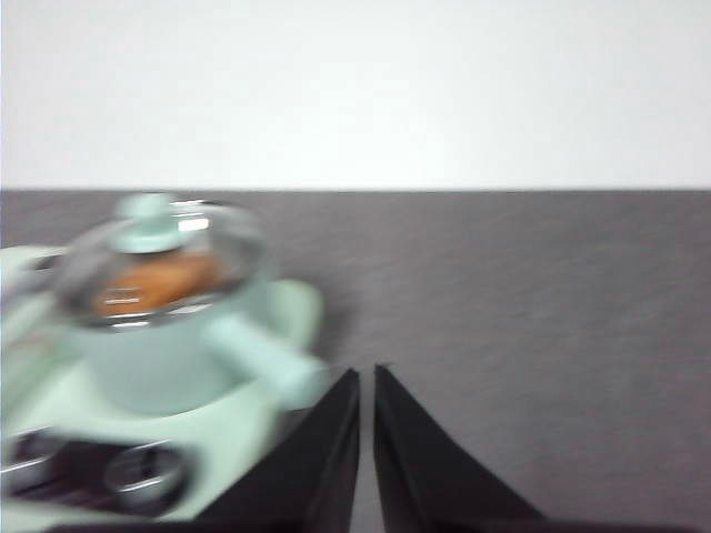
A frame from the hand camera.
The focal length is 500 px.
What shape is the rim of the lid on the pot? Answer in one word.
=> Round
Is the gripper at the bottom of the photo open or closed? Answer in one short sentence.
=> The gripper is nearly closed, with only a narrow gap between its tips.
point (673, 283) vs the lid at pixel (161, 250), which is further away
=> Probably point (673, 283).
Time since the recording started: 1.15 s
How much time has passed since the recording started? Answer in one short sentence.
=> 1.15 seconds have passed since the recording started.
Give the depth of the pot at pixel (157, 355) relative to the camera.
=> I'd say 32.6 cm.
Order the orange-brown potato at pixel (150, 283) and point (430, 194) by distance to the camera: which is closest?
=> That's the orange-brown potato at pixel (150, 283).
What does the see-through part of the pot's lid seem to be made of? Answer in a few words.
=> Clear plastic or glass
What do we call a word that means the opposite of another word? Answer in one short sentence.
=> A word that means the opposite of another is called an antonym.
